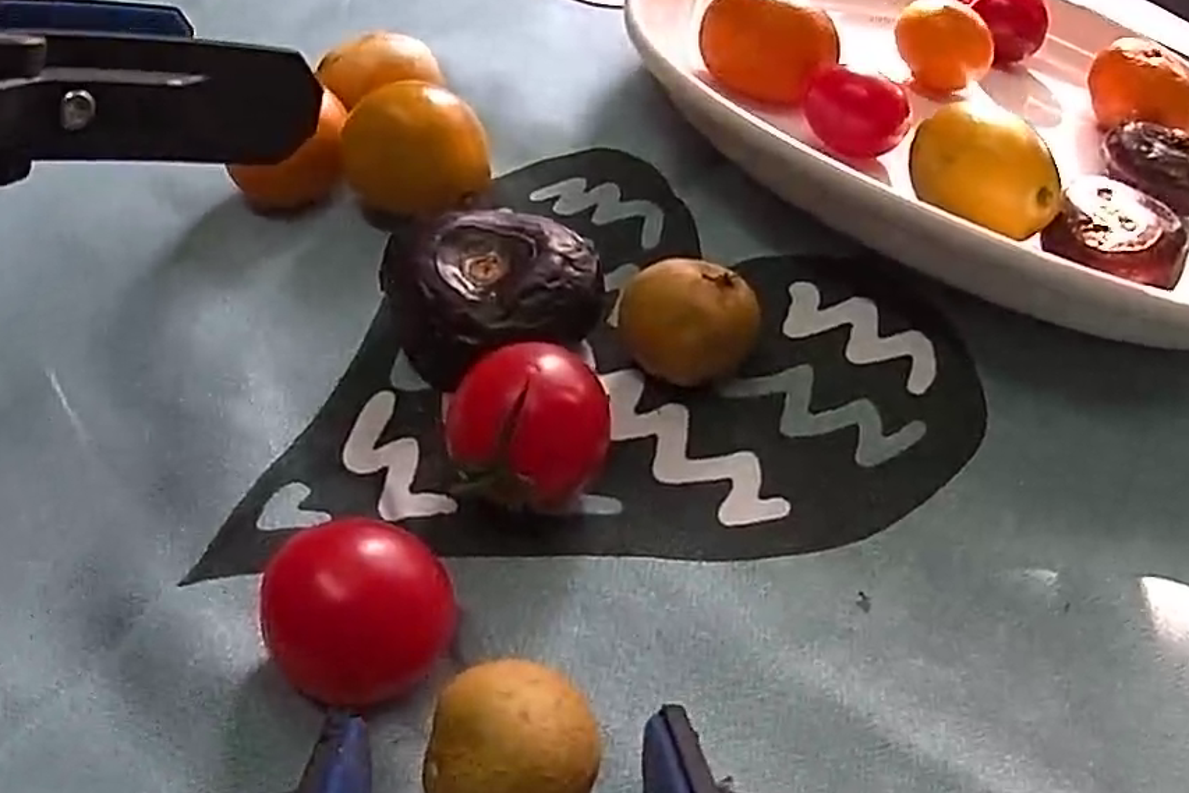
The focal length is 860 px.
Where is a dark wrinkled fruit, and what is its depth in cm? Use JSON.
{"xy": [469, 282], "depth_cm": 17.3}
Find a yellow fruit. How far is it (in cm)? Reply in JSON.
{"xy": [516, 747], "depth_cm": 11.0}
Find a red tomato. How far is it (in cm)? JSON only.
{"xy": [353, 602], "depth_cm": 12.6}
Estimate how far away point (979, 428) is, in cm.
16.3
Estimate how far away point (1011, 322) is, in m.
0.186
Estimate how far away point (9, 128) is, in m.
0.084
